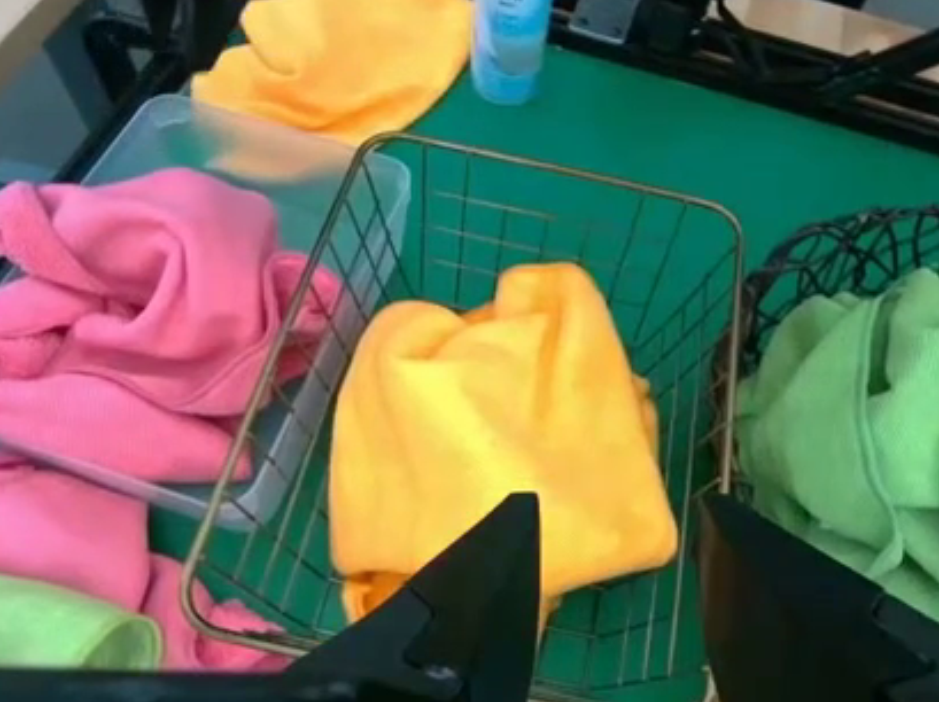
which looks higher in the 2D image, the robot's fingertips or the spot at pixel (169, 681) the robot's fingertips
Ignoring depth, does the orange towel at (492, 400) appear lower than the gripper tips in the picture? no
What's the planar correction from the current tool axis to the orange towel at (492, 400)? left: 2.9 centimeters, down: 7.1 centimeters
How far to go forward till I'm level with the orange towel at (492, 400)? roughly 25.0 centimeters
